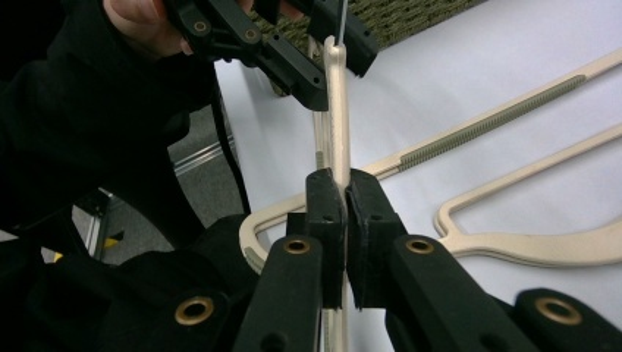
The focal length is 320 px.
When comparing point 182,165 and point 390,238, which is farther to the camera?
point 182,165

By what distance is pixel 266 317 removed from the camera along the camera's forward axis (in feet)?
0.170

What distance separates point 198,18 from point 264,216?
0.150 m

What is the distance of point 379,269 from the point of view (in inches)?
3.16

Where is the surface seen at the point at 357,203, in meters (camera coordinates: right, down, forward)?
(0.013, 0.008, 0.091)

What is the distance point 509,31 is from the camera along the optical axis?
306 millimetres

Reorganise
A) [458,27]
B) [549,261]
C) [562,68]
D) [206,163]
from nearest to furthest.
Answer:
[549,261] < [562,68] < [458,27] < [206,163]

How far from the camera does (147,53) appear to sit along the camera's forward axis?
0.230 m

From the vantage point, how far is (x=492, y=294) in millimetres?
175

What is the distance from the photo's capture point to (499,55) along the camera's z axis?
0.290 meters

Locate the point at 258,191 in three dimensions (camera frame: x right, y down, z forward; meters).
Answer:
(-0.045, 0.014, 0.280)

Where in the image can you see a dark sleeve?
(87, 138)

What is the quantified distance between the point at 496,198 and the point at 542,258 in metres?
0.047

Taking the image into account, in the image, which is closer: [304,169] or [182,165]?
[304,169]

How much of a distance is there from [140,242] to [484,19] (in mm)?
1436

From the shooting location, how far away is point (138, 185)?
1.429ft

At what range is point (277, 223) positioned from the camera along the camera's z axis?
0.825 feet
